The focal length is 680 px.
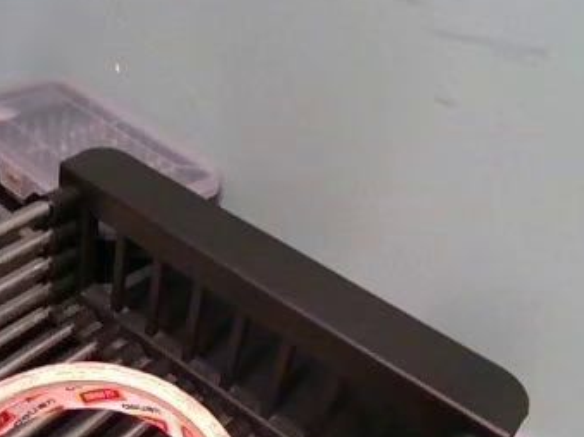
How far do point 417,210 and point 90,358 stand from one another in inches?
6.68

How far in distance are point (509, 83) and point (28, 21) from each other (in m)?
0.342

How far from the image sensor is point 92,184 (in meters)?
0.294

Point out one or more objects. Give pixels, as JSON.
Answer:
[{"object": "tape", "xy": [93, 382]}]

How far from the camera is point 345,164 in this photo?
347 millimetres

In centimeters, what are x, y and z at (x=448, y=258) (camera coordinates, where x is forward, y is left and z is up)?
(32.9, -7.3, -2.0)

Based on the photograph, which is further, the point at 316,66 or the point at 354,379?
the point at 316,66

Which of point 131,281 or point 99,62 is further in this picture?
point 99,62

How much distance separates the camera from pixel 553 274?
0.982 feet

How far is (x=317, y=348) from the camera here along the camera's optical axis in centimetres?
25.4

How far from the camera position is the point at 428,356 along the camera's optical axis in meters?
0.245

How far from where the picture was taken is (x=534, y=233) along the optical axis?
11.75 inches

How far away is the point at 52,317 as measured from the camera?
0.321 meters

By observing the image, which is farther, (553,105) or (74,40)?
(74,40)

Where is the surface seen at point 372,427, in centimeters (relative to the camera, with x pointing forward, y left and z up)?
(25.8, -3.1, -8.0)

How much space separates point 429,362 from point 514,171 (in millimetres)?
97

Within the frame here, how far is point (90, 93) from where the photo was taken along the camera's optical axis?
1.478 ft

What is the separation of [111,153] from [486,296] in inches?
7.37
